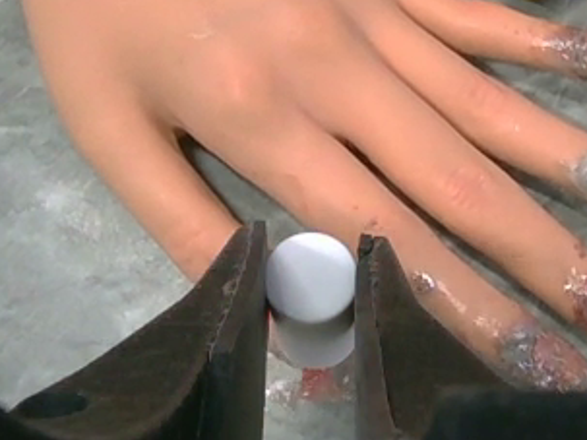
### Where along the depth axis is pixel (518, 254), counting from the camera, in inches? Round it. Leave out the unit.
7

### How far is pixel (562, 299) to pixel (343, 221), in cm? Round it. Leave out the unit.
5

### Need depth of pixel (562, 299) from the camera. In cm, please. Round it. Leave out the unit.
17

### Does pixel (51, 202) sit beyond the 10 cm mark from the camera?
Yes

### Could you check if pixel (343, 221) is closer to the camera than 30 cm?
Yes

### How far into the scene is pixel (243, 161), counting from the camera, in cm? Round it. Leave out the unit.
18

